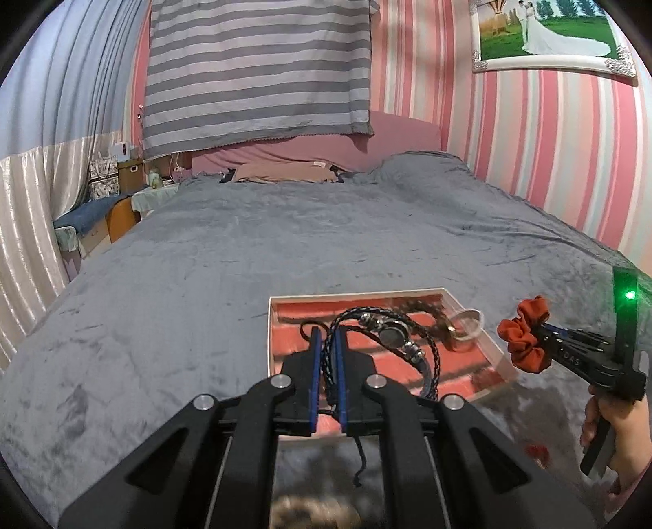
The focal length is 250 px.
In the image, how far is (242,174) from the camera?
1.460m

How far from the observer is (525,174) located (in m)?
1.070

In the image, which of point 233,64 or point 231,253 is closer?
point 231,253

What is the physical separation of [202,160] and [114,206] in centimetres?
74.7

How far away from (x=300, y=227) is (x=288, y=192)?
493 millimetres

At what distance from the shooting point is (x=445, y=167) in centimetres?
150.5

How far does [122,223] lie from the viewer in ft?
4.359

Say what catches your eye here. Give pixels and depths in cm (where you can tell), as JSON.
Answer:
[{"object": "pale band", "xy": [457, 330]}, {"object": "dark braided bracelet", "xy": [387, 334]}, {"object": "loose cord", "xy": [362, 460]}, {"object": "jewelry tray", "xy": [270, 326], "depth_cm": 34.4}]

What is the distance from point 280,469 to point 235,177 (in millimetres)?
1547

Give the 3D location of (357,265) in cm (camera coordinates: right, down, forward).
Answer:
(7.0, -0.3, 57.9)

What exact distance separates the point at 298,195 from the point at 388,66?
1.514 metres

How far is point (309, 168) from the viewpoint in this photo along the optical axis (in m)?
1.633

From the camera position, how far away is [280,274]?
0.526m

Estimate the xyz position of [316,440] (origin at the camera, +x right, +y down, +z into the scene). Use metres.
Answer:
(-0.011, 0.169, 0.203)

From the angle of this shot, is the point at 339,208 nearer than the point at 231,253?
No

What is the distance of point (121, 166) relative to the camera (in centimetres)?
131.7

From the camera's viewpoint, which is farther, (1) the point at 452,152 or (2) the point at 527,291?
(1) the point at 452,152

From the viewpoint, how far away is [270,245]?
0.646m
